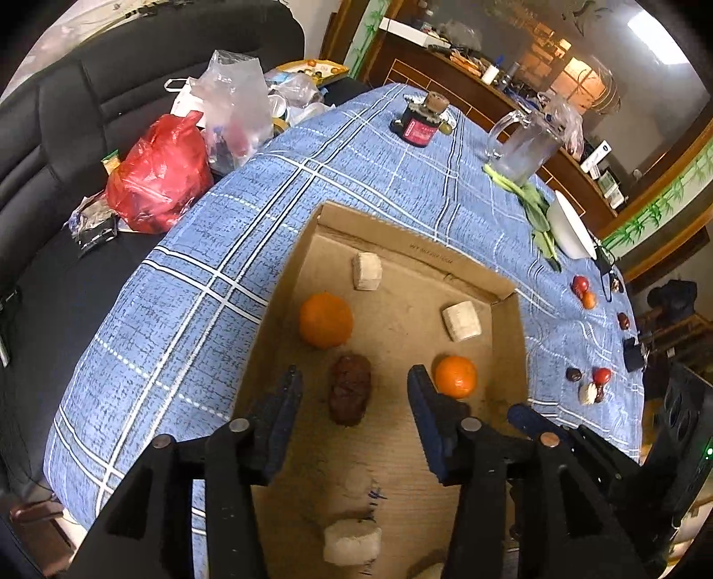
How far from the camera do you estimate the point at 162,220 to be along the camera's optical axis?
1.481 feet

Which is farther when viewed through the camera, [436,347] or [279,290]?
[436,347]

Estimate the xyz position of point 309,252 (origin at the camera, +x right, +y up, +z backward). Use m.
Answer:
(-0.037, 0.038, -0.216)

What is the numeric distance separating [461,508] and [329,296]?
142 millimetres

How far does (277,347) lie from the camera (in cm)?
17.3

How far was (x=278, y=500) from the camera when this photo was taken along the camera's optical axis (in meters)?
0.128

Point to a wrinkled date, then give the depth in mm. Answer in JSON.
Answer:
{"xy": [350, 394], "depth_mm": 153}

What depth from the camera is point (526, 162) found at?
0.369m

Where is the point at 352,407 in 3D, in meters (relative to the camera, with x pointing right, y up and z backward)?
(-0.002, -0.062, -0.151)

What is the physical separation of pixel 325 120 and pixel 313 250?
0.703 ft

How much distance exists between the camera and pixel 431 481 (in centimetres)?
16.4

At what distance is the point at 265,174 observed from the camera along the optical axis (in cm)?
23.1

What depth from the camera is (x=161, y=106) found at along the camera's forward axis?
0.503 metres

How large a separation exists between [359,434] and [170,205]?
54.7 centimetres

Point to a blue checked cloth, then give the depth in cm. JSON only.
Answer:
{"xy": [187, 285], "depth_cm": 16.4}

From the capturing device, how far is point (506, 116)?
1.055 feet

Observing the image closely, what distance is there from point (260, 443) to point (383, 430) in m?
0.120

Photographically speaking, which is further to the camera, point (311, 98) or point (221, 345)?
point (311, 98)
